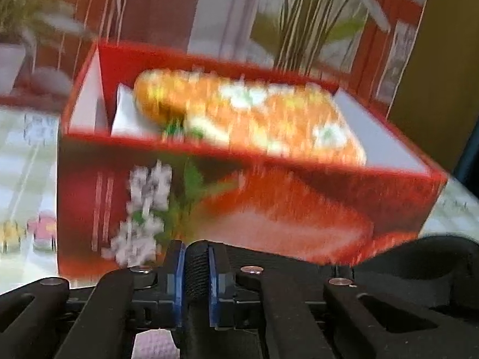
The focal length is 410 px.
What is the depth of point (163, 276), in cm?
10.4
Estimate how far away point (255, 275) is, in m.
0.10
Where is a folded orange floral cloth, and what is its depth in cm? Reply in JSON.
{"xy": [256, 118], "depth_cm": 35.2}
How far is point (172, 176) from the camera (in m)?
0.26
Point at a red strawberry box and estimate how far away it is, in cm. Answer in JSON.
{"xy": [229, 205], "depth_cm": 27.4}
